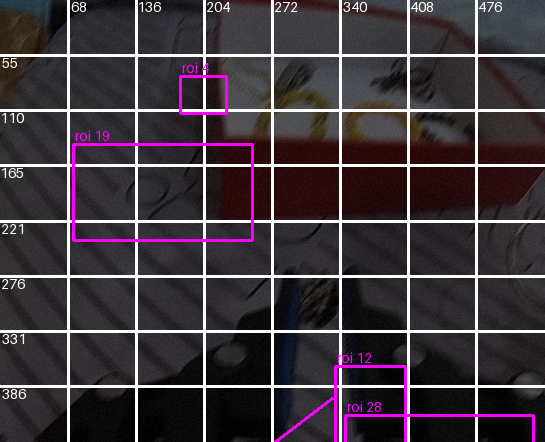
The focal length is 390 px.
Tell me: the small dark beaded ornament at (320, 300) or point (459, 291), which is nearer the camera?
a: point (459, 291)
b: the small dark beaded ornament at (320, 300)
b
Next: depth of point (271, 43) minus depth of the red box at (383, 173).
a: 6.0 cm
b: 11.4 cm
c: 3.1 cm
b
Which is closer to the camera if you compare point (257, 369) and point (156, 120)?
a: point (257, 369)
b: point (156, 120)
a
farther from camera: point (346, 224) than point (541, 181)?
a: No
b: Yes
a
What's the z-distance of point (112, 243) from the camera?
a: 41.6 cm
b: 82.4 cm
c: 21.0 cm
c
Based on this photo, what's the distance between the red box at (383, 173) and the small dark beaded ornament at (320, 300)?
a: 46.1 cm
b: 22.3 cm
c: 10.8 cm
c
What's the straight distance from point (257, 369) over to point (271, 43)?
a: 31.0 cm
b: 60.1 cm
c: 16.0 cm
a
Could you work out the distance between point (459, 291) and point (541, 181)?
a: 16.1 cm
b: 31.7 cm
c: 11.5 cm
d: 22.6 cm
a
